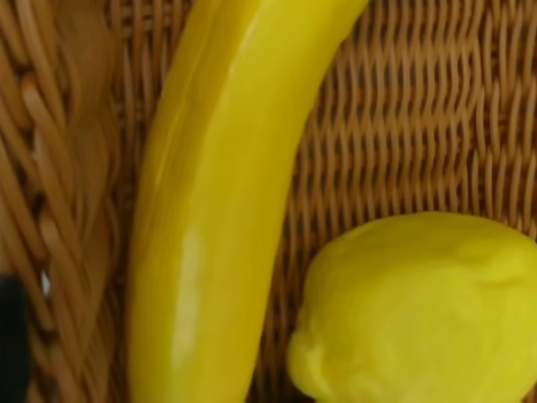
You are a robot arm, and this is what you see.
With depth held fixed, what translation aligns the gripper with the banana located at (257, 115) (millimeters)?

10 to the left, 16 up

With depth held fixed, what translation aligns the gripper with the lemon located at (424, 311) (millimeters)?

32 to the right, 35 down

